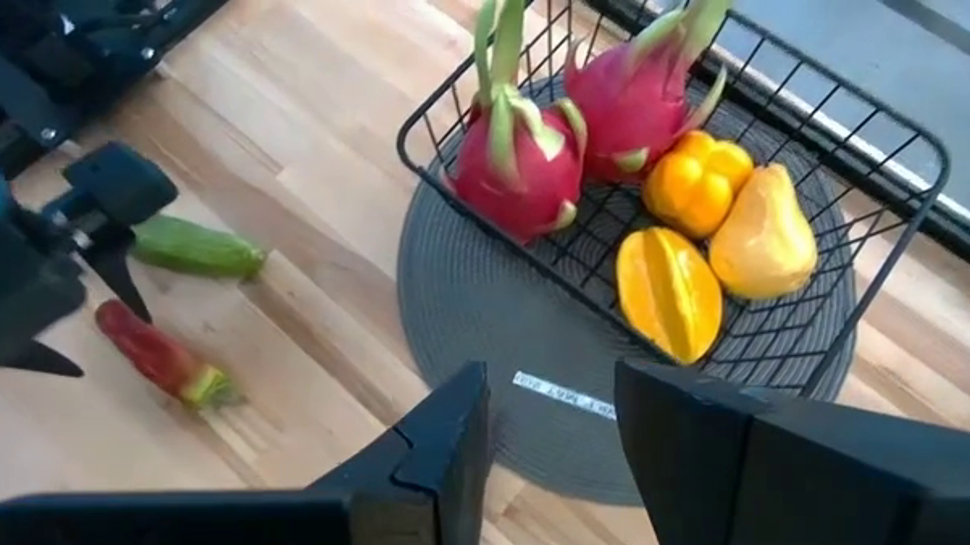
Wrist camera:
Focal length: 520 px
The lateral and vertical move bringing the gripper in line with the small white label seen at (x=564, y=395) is 3.4 cm right and 16.2 cm down.
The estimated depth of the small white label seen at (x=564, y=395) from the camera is 40.6 cm.
